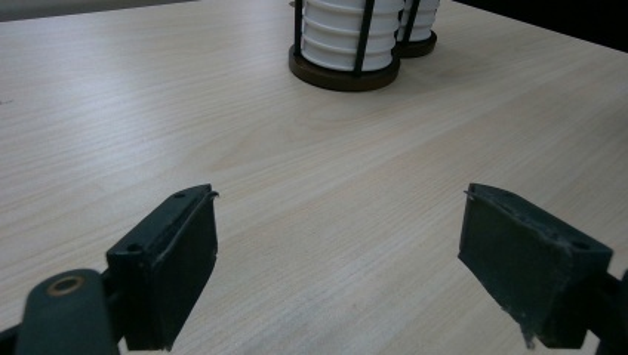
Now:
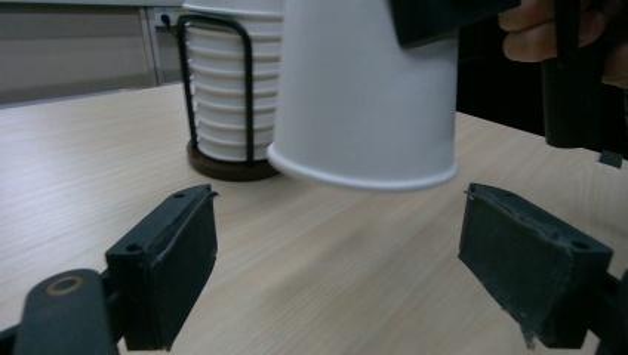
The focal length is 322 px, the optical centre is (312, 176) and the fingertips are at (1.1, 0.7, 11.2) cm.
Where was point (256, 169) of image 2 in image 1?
[364, 80]
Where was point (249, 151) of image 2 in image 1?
[358, 60]
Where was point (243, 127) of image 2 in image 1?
[356, 33]
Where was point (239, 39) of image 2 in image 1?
out of view
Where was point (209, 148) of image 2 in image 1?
[314, 54]
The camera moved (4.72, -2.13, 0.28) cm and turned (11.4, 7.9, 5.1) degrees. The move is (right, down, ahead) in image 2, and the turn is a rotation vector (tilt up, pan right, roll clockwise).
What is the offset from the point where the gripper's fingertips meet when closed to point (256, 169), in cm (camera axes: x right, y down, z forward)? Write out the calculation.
Match in image 1: (364, 80)
Lens distortion: small
Corrected for the turn = (364, 80) rotated by (-11.4, -7.9, -5.1) degrees = (312, 145)
Parallax in x = 312 - 256 = 56 px
Pixels from centre = 312 - 312 = 0 px
Depth = (focal length · move right - pixels from centre · move ahead) / parallax = (322 · 4.72 - 0 · 0.28) / 56 = (1519.84 - 0) / 56 = 1519.84 / 56 = 27.1 cm
Right of the camera = (x - centre x) · depth / focal length = (256 - 312) · 27.1 / 322 = -4.7 cm
Down from the camera = (y - centre y) · depth / focal length = (169 - 176) · 27.1 / 322 = -0.6 cm
Offset = (right, down, depth) - fingertips = (-4.7, -0.6, 27.1) - (1.1, 0.7, 11.2) = (-5.8, -1.3, 15.9) cm
Between the fingers? no
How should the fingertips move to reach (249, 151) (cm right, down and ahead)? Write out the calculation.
Match in image 1: (358, 60)
Lens distortion: small
Corrected for the turn = (358, 60) rotated by (-11.4, -7.9, -5.1) degrees = (305, 128)
Parallax in x = 305 - 249 = 56 px
Pixels from centre = 305 - 312 = -7 px
Depth = (focal length · move right - pixels from centre · move ahead) / parallax = (322 · 4.72 - (-7) · 0.28) / 56 = (1519.84 - (-1.96)) / 56 = 1521.8 / 56 = 27.2 cm
Right of the camera = (x - centre x) · depth / focal length = (249 - 312) · 27.2 / 322 = -5.3 cm
Down from the camera = (y - centre y) · depth / focal length = (151 - 176) · 27.2 / 322 = -2.1 cm
Offset = (right, down, depth) - fingertips = (-5.3, -2.1, 27.2) - (1.1, 0.7, 11.2) = (-6.4, -2.8, 16.0) cm
Between the fingers? no
